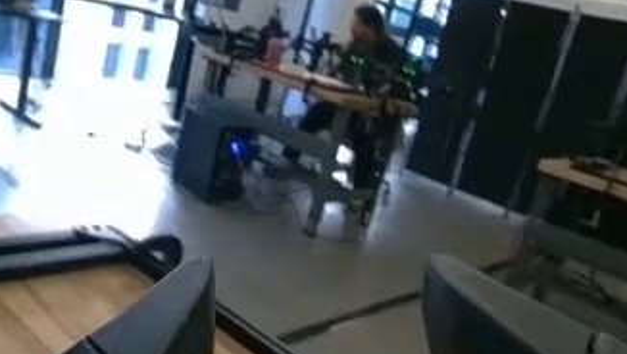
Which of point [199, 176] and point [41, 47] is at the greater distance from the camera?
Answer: Point [41, 47]
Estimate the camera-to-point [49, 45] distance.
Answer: 477 cm
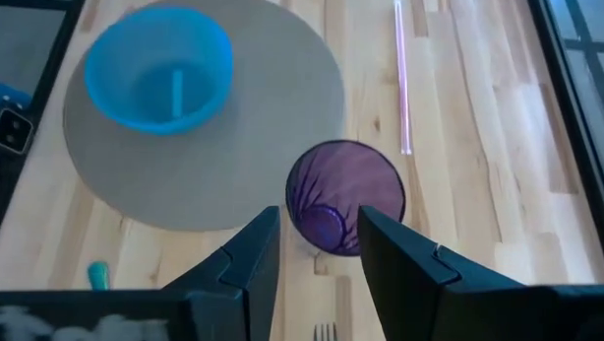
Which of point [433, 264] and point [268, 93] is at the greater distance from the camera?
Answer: Point [268, 93]
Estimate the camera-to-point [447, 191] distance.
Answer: 42 cm
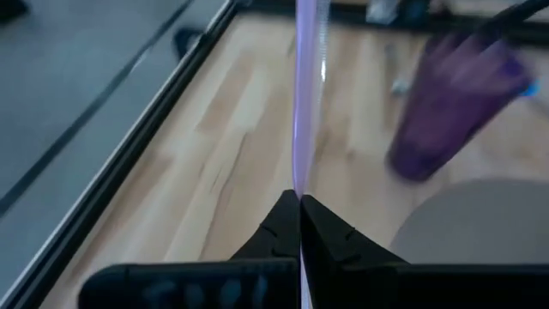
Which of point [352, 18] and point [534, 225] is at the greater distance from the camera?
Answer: Point [352, 18]
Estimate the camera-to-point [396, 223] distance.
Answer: 32 cm
